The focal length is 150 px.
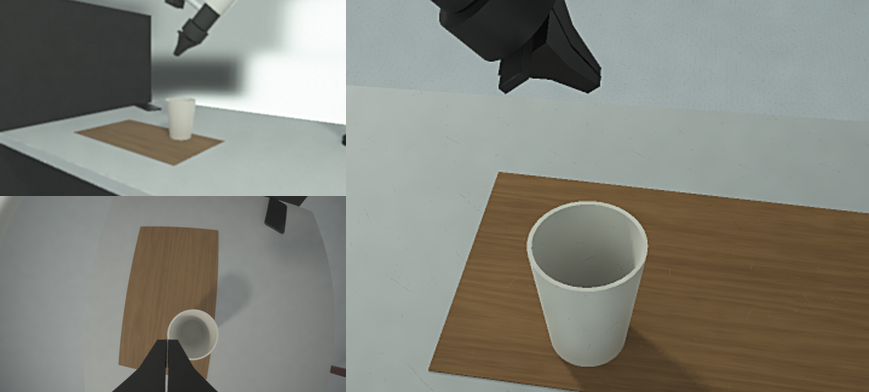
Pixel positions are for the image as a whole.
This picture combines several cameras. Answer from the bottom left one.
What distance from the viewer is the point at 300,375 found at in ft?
0.888

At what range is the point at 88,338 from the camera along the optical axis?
34.8cm

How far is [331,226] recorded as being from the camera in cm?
116.9

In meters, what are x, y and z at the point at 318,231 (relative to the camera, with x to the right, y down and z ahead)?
(0.514, -0.218, 0.334)

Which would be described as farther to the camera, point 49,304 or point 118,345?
point 49,304

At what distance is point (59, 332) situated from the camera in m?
1.279

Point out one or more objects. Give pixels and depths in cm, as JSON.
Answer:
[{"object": "phone", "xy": [276, 215], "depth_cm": 34.9}, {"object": "cup", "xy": [194, 333], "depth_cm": 32.1}]

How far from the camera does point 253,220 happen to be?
1.185ft

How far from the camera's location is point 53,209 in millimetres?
1680

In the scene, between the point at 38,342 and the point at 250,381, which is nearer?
the point at 250,381

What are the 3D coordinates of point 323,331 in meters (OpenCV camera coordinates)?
(0.437, 0.110, 0.282)

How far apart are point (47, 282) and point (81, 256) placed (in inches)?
23.83

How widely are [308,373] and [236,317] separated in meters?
0.296

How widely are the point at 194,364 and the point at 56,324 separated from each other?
163.9 centimetres

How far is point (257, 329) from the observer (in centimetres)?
31.2

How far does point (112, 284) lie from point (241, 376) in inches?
15.12

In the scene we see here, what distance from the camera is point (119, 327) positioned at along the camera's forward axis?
345mm

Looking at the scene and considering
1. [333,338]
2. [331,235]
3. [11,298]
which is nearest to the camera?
[333,338]
